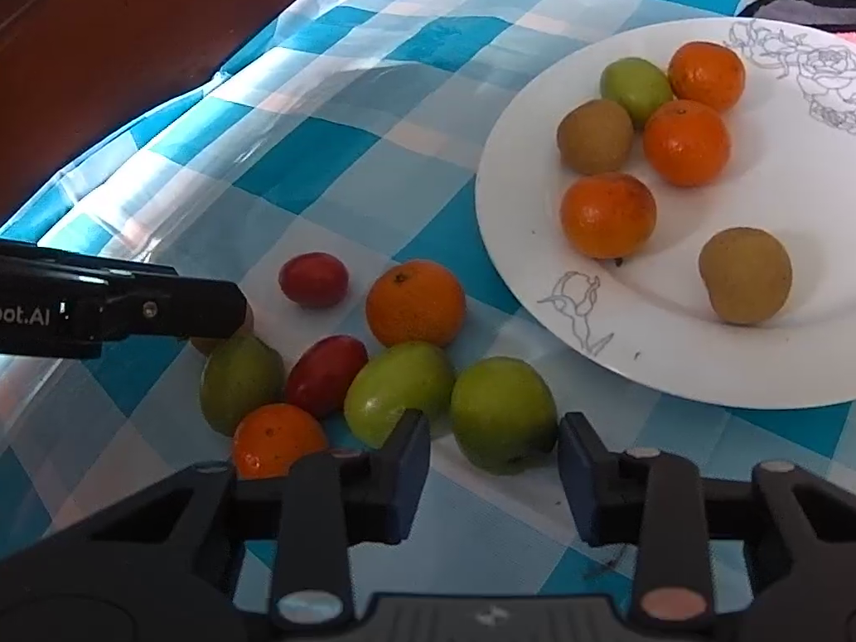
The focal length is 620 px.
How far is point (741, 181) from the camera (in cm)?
21.8
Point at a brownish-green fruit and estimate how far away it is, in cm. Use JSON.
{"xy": [597, 128], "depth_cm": 22.1}
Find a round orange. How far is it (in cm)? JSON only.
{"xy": [708, 73], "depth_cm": 22.4}
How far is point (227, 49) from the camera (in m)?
0.39
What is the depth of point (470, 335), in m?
0.20
